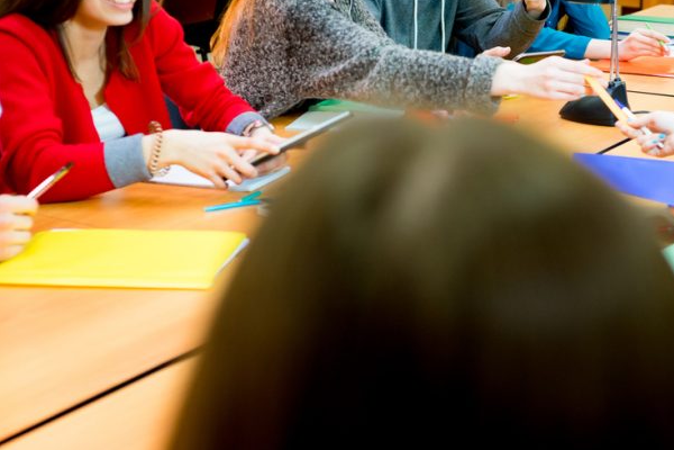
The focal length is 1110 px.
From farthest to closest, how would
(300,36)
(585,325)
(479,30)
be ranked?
1. (479,30)
2. (300,36)
3. (585,325)

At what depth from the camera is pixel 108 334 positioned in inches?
56.1

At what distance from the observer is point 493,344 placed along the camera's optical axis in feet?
1.08

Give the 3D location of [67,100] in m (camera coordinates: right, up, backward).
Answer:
(-0.49, 0.23, -2.05)

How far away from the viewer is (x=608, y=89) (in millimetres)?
2433

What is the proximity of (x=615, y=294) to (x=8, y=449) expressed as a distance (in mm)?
960

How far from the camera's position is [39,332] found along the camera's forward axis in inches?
56.5

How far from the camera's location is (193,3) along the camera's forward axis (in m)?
4.60

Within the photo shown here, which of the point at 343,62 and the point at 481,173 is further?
the point at 343,62

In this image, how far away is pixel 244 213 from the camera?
1.81 metres

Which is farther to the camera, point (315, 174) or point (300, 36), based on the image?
point (300, 36)

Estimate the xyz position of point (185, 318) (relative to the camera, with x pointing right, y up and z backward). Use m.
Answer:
(-0.19, -0.12, -1.47)

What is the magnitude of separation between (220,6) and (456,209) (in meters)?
3.22

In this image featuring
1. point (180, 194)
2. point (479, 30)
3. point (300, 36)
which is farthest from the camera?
point (479, 30)

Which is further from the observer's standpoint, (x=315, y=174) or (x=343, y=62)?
(x=343, y=62)

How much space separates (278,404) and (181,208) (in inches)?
61.9

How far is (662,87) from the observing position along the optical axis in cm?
272

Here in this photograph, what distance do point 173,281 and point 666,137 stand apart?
3.25 feet

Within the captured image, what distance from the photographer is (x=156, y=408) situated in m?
1.24

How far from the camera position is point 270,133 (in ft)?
7.38

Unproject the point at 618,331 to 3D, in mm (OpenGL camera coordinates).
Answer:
(84, -32, -328)

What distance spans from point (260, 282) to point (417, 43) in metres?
2.78

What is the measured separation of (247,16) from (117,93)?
405 millimetres
